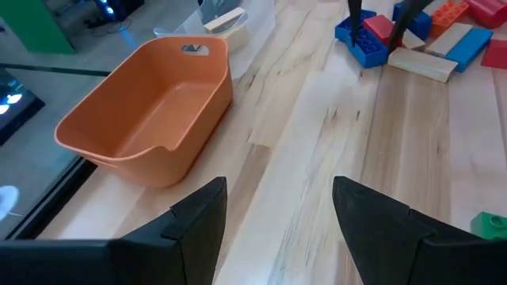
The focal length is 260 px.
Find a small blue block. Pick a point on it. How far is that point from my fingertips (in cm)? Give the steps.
Where the fingertips would meet: pixel (279, 189), depth: about 11.0 cm
Small blue block: pixel (368, 51), depth: about 34.8 cm
Ahead = object depth - fingertip depth = 34.8 - 11.0 = 23.8 cm
Right of the fingertips: about 14.4 cm
Down from the fingertips: about -14.7 cm
Total distance = sqrt(ahead^2 + right^2 + down^2) = sqrt(23.8^2 + 14.4^2 + (-14.7)^2) = 31.5 cm
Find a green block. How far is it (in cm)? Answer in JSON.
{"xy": [488, 224], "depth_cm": 19.3}
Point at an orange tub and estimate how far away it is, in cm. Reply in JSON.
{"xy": [138, 127], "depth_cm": 36.9}
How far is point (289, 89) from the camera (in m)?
0.364
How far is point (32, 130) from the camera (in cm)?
190.9
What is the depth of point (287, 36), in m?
0.450
